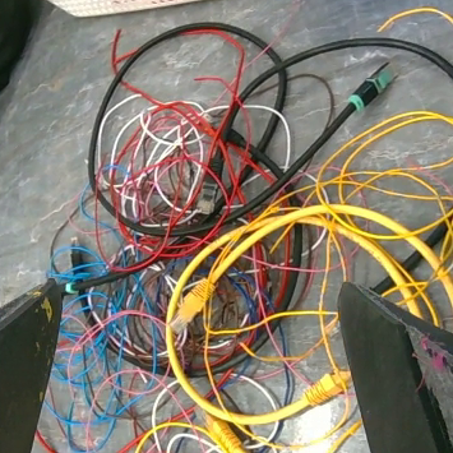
Give the pixel coordinates of a green-banded plug. column 368, row 87
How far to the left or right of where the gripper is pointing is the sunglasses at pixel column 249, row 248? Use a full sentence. I'd need a view that shows the sunglasses, and this one doesn't.
